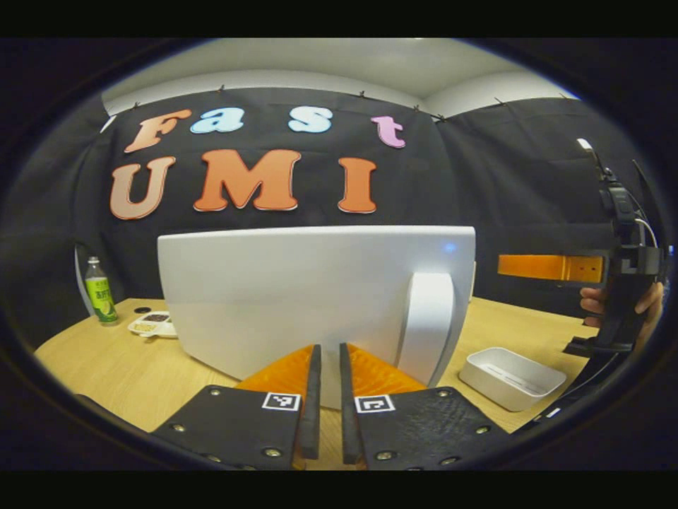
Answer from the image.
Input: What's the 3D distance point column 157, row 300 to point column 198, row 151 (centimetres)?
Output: 65.2 cm
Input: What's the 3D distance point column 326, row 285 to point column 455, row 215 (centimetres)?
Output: 119.5 cm
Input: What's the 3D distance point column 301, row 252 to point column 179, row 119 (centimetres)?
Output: 111.9 cm
